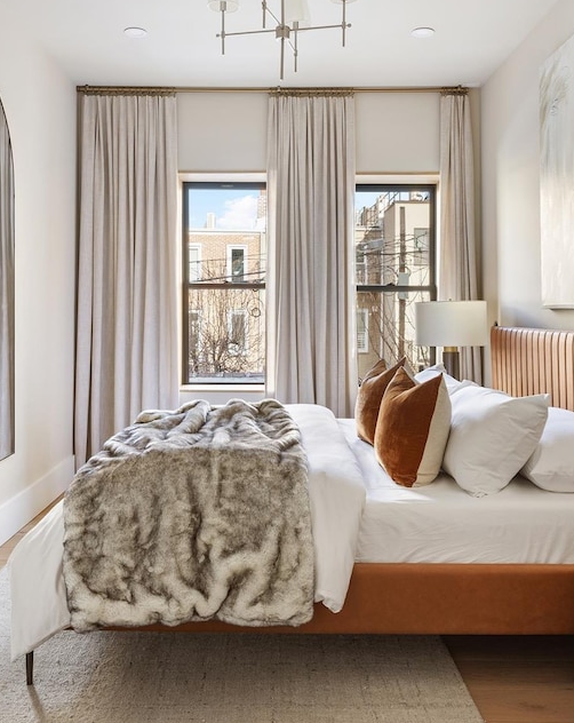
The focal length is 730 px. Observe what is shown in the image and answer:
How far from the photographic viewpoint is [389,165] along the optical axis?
203 inches

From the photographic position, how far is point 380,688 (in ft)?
7.23

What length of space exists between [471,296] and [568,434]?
2721 millimetres

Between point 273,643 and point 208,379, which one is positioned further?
point 208,379

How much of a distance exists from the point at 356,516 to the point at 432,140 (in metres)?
3.64

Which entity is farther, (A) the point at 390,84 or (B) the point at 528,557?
(A) the point at 390,84

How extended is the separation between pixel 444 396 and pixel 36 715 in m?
1.62

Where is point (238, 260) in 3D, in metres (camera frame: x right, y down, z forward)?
(-0.36, -0.75, 5.43)

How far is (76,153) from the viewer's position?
507cm

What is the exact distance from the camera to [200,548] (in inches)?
84.2

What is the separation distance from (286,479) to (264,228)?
348 cm

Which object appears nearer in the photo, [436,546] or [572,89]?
[436,546]

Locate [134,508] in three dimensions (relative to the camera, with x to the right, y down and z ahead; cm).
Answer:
(-46, 44, 217)

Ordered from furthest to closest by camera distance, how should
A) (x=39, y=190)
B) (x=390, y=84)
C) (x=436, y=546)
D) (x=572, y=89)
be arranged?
(x=390, y=84) → (x=39, y=190) → (x=572, y=89) → (x=436, y=546)

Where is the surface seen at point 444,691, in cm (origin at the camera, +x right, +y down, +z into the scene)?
(47, 99, 219)

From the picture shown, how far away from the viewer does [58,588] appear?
2132 millimetres

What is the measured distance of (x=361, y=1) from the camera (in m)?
3.77

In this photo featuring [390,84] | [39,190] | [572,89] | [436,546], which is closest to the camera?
[436,546]

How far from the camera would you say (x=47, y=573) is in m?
2.14

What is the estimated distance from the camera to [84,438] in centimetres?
501

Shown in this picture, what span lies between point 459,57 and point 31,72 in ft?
8.40

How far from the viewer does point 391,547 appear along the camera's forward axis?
2.29 meters

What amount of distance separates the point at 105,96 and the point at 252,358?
82.7 inches
